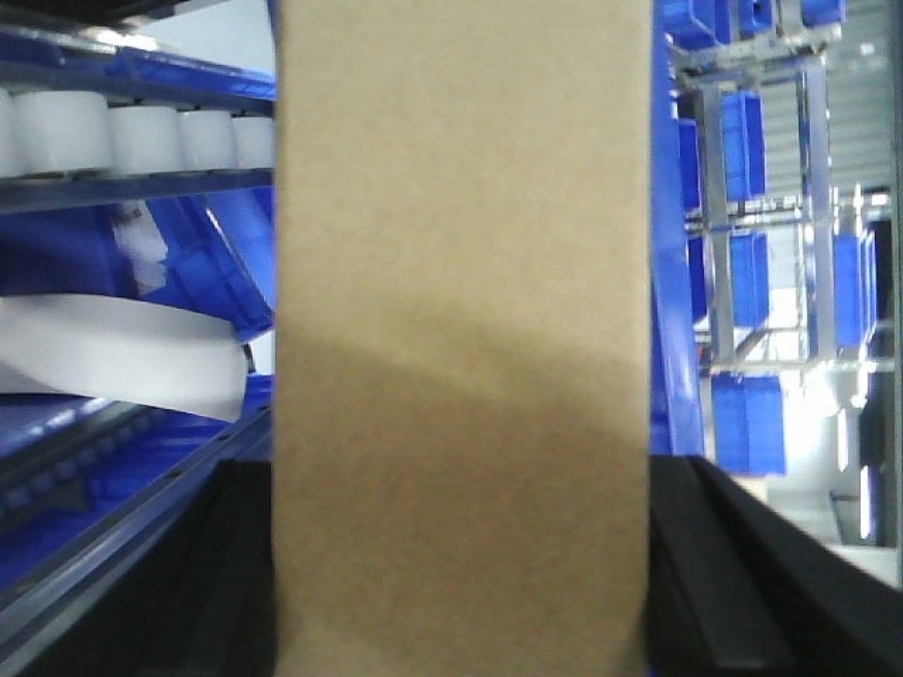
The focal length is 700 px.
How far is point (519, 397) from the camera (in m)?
0.092
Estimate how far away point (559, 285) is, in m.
0.091
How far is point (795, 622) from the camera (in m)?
0.073
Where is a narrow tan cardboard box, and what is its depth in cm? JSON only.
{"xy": [466, 147], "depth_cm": 9.2}
